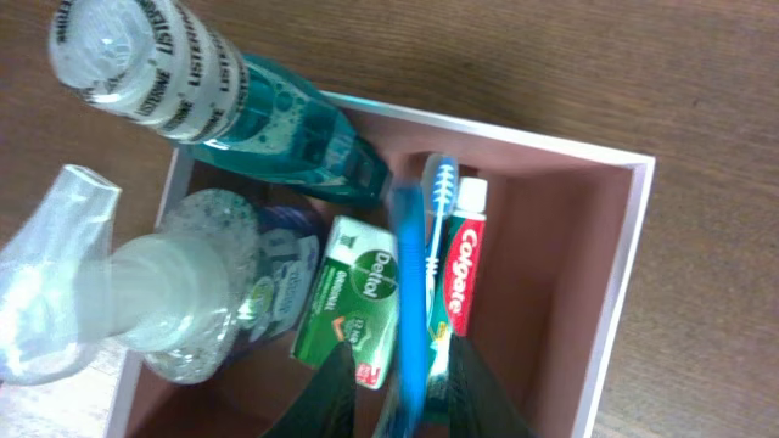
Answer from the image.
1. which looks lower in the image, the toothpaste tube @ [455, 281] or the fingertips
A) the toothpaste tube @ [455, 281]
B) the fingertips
B
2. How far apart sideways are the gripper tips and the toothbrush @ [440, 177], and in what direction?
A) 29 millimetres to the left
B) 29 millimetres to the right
B
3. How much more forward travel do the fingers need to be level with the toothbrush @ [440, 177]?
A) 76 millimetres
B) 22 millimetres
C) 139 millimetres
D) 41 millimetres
C
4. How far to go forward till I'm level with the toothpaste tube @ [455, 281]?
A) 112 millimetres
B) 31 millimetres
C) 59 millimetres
A
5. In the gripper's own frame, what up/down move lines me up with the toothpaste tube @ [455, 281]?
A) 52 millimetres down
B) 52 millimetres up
A
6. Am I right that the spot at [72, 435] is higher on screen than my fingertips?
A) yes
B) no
B
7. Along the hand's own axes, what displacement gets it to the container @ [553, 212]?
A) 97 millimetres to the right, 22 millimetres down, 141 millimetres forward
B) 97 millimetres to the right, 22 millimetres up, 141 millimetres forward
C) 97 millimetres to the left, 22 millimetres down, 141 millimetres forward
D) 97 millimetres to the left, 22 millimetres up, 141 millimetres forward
A
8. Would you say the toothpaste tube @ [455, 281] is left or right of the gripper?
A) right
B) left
A
